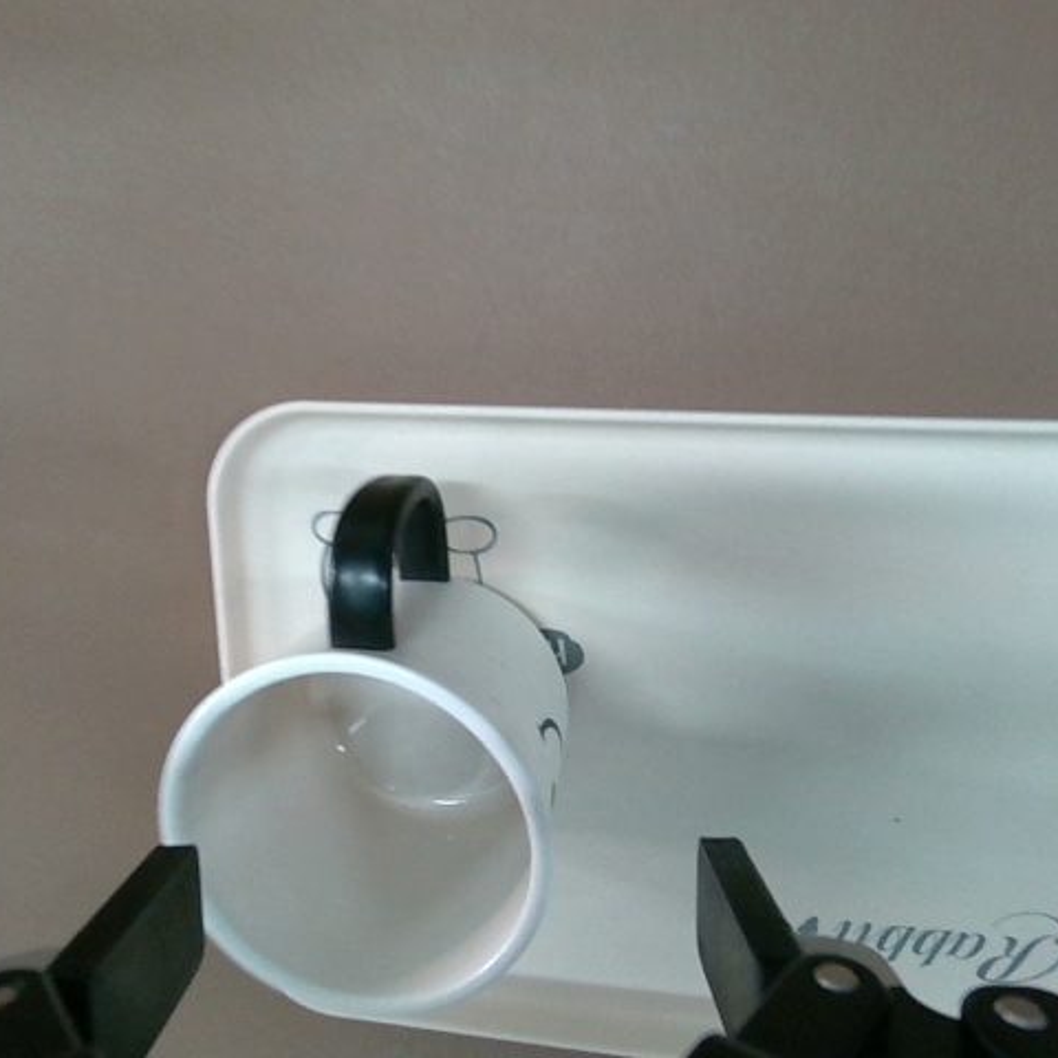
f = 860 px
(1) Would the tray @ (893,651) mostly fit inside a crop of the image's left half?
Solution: No
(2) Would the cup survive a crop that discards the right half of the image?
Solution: Yes
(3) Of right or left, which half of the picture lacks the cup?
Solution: Right
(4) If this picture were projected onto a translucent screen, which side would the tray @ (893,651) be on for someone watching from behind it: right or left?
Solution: Left
